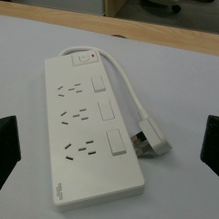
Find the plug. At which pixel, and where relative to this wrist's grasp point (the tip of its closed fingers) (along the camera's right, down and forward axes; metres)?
[151, 138], offset (0.042, 0.022, 0.089)

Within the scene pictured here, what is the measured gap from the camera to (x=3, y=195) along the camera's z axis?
19.8cm

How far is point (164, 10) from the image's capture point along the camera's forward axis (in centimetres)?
165.5

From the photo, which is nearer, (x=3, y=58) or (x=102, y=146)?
(x=102, y=146)

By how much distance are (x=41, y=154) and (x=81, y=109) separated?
7.1 centimetres

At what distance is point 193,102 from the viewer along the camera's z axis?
0.268 meters

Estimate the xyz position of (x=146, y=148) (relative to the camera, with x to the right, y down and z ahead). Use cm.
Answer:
(3.9, 4.2, 21.7)

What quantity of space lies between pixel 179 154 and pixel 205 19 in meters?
1.633

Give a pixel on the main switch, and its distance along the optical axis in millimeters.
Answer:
(83, 57), 289 millimeters

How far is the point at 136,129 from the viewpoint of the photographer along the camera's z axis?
24.4 cm

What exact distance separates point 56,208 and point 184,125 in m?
0.172

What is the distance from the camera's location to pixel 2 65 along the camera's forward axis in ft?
1.083

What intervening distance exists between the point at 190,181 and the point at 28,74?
27.1 centimetres

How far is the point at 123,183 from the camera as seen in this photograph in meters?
0.182

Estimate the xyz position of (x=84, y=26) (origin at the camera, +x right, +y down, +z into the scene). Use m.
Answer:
(-0.056, -0.183, 0.434)

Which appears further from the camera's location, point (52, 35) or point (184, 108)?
point (52, 35)

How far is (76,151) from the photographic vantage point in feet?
0.658

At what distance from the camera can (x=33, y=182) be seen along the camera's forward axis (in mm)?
206

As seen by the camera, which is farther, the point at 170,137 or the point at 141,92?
the point at 141,92
